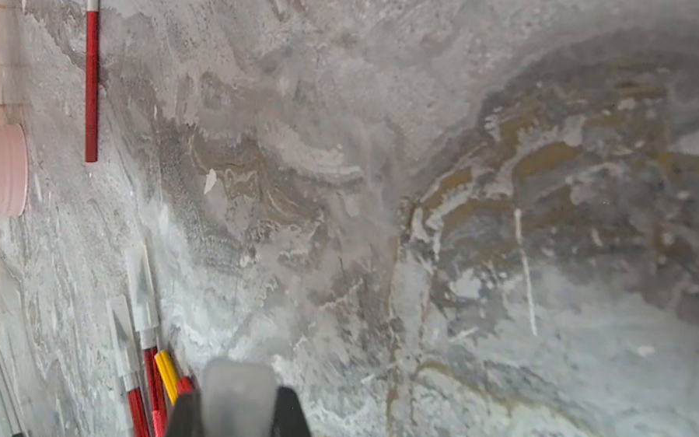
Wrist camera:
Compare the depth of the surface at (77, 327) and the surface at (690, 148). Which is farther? surface at (77, 327)
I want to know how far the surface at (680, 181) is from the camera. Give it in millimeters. 112
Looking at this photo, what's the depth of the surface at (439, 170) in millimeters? 147
